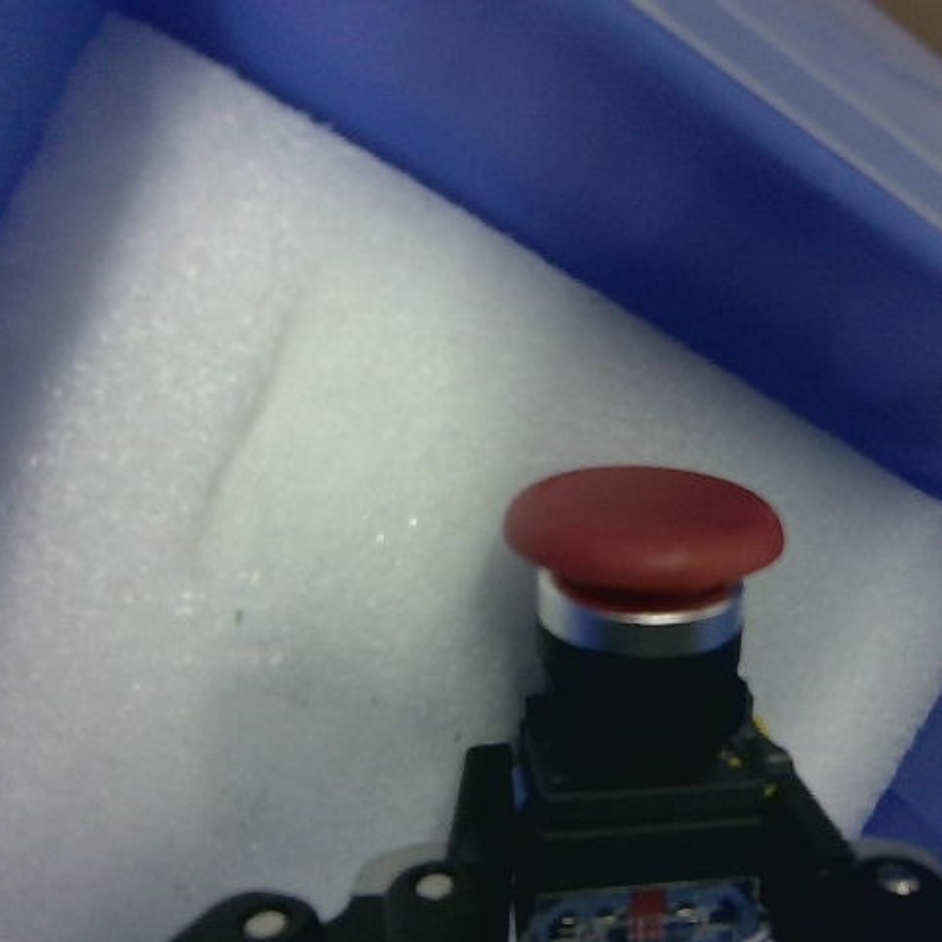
- If I crop a thin strip at a time from the left side, which of the red button at (630, 535) or the foam stays in the picture longer?
- The red button.
- Would denying that the foam is to the left of the red button at (630, 535) be a mistake?
- Yes.
- If y increases upward from the bottom of the image, is the y of the foam minus the y of the red button at (630, 535) negative or positive?
- Positive.
